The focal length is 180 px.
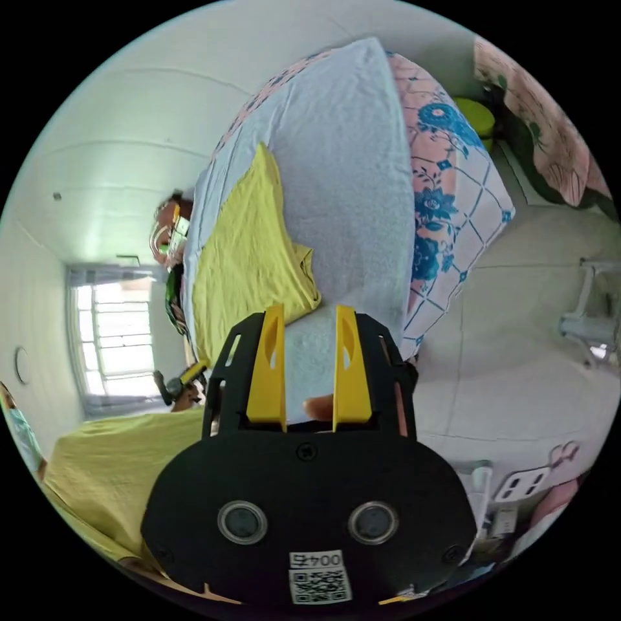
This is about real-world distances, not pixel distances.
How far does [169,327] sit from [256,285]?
418.2cm

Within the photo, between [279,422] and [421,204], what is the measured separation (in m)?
0.24

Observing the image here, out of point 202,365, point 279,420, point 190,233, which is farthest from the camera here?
point 190,233

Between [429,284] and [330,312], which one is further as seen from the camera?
[330,312]

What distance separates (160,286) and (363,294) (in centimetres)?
449.9

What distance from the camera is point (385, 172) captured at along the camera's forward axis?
177 millimetres

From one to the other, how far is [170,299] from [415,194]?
232.7cm

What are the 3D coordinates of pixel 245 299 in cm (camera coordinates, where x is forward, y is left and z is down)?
(39.6, 15.3, -3.8)

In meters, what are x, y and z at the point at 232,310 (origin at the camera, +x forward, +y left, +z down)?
(0.454, 0.212, -0.013)

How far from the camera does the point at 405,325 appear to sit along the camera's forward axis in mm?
191

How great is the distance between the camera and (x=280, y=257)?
0.943 ft

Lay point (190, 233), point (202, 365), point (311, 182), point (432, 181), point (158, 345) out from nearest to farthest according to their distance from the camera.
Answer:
point (432, 181) → point (311, 182) → point (202, 365) → point (190, 233) → point (158, 345)

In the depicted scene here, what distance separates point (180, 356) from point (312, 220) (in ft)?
14.61

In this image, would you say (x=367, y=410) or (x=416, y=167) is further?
(x=416, y=167)

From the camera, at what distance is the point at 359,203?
0.21 metres

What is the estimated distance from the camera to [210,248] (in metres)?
0.58

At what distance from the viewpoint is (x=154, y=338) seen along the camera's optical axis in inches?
120.25

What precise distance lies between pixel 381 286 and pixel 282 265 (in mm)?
164

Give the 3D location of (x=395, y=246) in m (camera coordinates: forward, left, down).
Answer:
(0.184, -0.094, -0.079)

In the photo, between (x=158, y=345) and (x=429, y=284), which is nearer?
(x=429, y=284)

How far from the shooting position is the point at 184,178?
104.9 centimetres

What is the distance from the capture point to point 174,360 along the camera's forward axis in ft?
10.91

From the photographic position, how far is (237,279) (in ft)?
1.38
